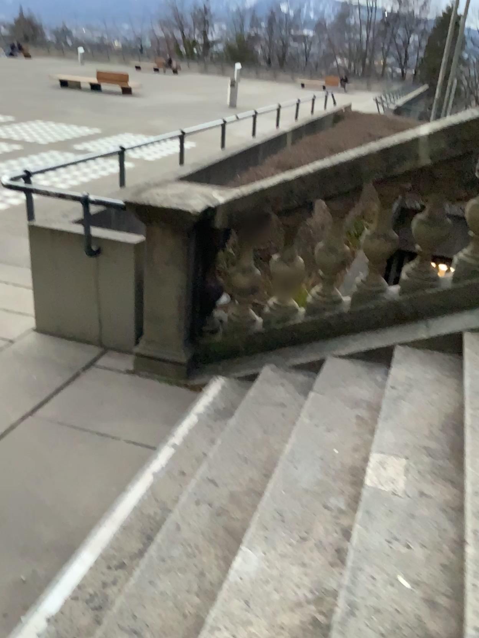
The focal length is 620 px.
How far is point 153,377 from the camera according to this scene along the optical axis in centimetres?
392

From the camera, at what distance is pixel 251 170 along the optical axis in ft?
11.9

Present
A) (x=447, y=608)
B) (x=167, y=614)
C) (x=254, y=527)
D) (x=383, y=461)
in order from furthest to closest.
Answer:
1. (x=383, y=461)
2. (x=254, y=527)
3. (x=167, y=614)
4. (x=447, y=608)

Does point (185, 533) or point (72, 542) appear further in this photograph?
point (72, 542)

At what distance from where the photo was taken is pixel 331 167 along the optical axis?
3.30 meters

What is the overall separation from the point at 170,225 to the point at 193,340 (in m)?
0.79

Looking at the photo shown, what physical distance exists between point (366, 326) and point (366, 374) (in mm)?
404

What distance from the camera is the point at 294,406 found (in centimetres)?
318

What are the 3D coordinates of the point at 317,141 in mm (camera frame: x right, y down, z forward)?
(440, -1000, 3478)

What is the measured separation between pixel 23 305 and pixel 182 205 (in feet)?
6.04

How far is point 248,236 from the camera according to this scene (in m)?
3.69

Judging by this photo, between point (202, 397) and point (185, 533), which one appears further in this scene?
point (202, 397)

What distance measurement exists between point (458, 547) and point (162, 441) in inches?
67.5

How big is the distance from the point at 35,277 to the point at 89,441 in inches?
56.2

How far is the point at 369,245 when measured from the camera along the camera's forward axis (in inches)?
136

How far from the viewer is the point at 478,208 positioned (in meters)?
3.20

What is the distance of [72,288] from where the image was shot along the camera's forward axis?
412cm

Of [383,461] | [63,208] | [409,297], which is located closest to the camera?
[383,461]

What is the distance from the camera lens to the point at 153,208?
11.7ft

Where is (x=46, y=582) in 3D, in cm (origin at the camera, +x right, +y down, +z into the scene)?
(-75, 102, 237)

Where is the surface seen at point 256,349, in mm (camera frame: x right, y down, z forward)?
(109, 188, 3841)

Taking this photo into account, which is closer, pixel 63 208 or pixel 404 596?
pixel 404 596

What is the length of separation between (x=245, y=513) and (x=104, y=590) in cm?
59
